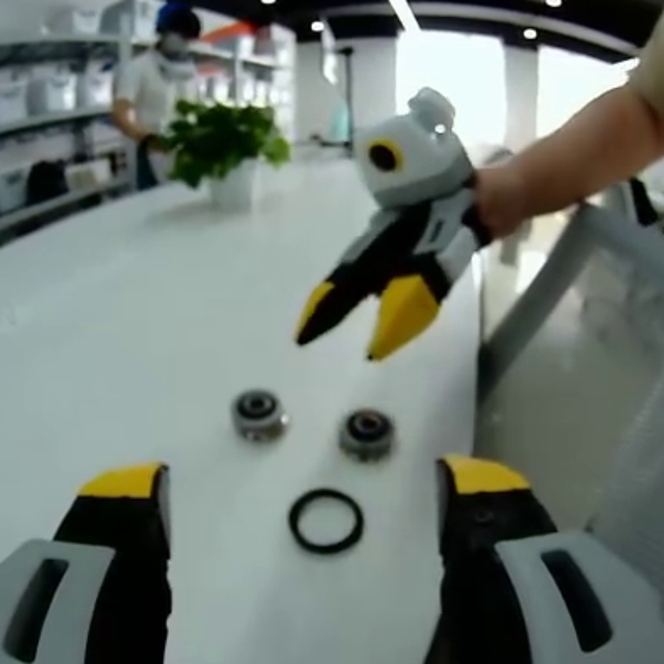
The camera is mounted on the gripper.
To reach the small metal wheel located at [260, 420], which vertical direction in the picture must the plant travel?
1: up
2: down

2

Is the width of the small metal wheel smaller than 2 cm?
1: Yes
2: No

2

To be horizontally centred in the wrist-camera photo, does the plant need to move right or left?
1: left
2: right

2

Does moving the plant to where the small metal wheel is mean moving it farther from the camera or closer to the camera?
1: farther
2: closer

2

